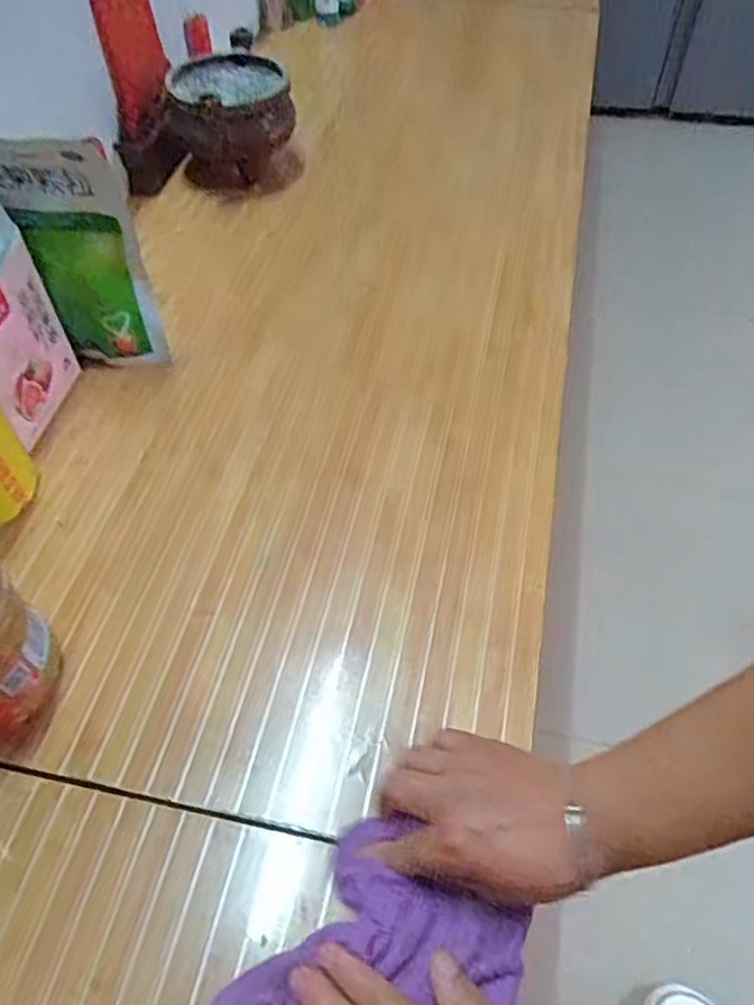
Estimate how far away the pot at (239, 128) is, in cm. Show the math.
Edges: (230, 52), (230, 188)
True size ≈ 16.8 cm
Size in pixels = 188 − 52 = 136 px
Focal length ≈ 720 px
Depth = focal length × true size / size in pixels = 720 × 16.8 / 136 = 88.9 cm
